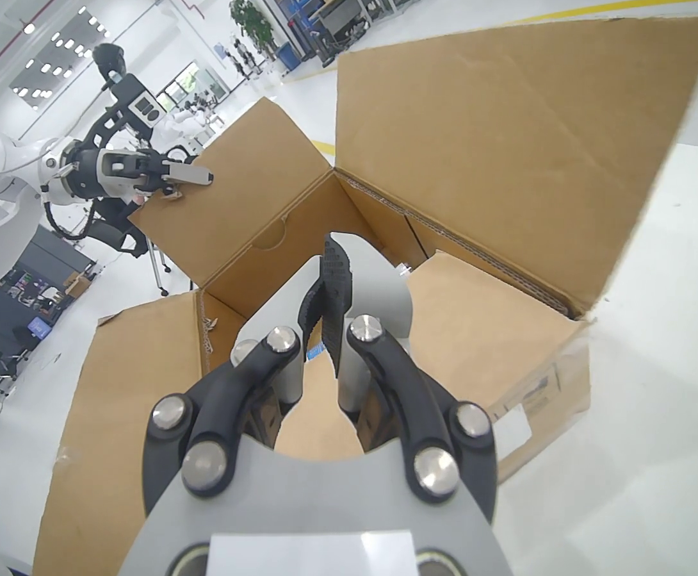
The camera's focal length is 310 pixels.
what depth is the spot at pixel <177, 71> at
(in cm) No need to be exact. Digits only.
498

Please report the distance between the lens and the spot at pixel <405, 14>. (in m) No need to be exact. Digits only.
3.69

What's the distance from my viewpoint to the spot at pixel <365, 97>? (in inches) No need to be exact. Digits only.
11

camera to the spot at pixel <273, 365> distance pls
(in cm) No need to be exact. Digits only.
8

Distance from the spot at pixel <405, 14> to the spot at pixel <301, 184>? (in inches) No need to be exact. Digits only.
192

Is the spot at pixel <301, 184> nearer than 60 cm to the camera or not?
yes

